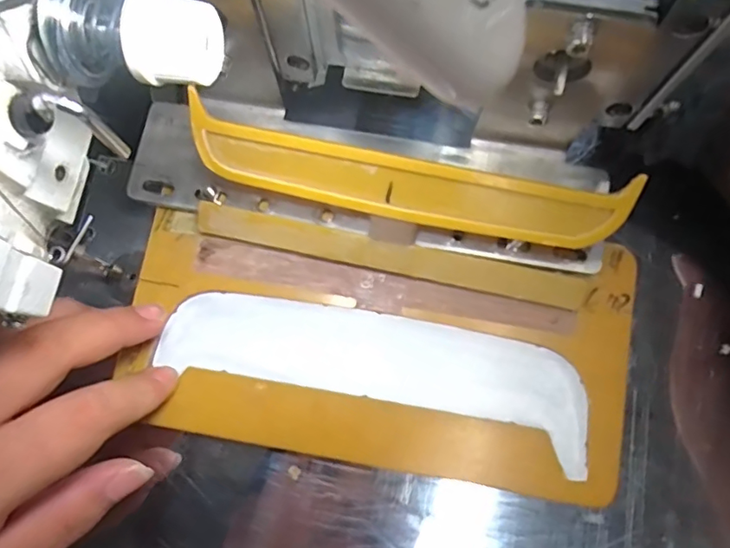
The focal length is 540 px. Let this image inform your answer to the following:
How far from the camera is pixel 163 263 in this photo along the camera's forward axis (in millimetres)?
252

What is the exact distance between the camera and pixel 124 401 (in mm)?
206

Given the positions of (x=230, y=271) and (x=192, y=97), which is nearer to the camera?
(x=192, y=97)

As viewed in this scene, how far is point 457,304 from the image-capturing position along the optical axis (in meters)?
0.249

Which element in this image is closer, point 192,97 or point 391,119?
point 192,97

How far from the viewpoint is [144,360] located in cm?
24.5

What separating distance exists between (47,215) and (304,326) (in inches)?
4.54

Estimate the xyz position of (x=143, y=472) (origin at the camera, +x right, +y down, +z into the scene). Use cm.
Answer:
(-9.2, 8.2, 22.3)

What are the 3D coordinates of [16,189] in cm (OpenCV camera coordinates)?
(-9.2, -2.2, 14.1)

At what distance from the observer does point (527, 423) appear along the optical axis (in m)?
0.237

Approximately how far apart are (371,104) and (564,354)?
0.173 m

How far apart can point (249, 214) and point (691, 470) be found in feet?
0.736

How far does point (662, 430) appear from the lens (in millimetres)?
239

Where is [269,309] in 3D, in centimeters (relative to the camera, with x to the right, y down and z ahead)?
(-4.4, 1.6, 24.8)

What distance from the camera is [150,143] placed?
0.838 feet

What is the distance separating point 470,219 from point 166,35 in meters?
0.147

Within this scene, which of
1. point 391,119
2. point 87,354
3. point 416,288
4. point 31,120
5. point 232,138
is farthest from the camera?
point 391,119

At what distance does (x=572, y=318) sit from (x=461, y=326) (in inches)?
1.97

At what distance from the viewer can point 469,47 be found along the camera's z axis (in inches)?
3.15

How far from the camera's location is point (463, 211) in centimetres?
23.1

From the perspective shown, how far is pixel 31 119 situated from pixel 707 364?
0.903 feet

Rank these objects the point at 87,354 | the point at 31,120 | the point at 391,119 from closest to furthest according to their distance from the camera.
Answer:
1. the point at 31,120
2. the point at 87,354
3. the point at 391,119

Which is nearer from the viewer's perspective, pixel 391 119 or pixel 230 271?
pixel 230 271
